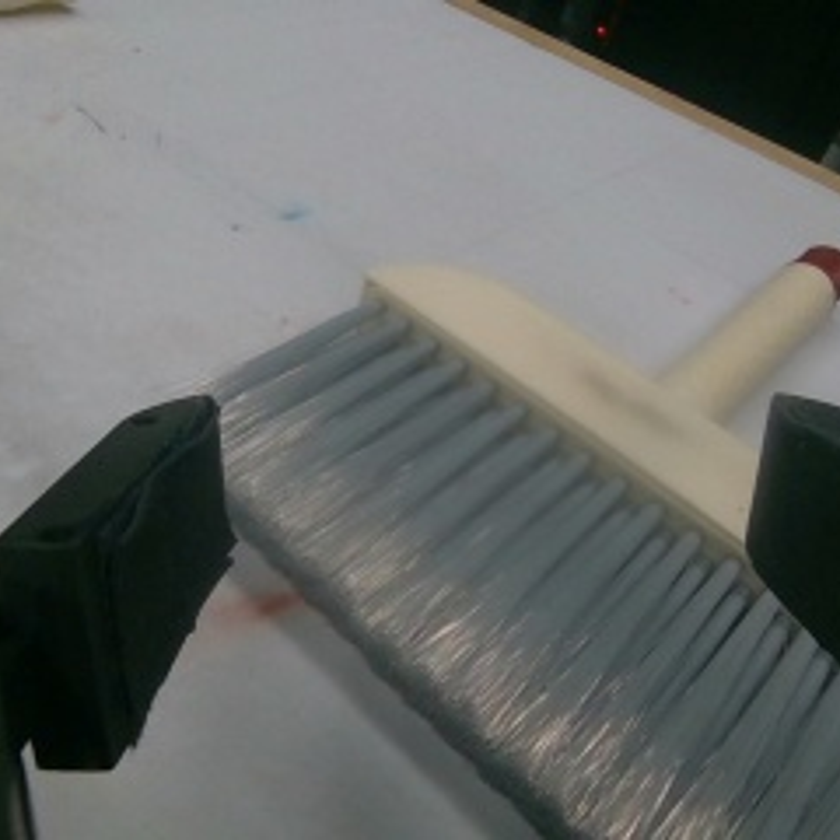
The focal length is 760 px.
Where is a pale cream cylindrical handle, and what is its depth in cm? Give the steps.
Location: (736, 358)
Edge pixels: (740, 308), (785, 353)
Size in the image = √((785 − 740)² + (353 − 308)²) = 64 px
Physical size ≈ 1.9 cm
Depth = focal length × physical size / size in the image = 760 × 1.9 / 64 = 22.6 cm
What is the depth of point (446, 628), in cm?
13.6
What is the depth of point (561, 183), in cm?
32.1
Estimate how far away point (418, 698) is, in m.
0.130
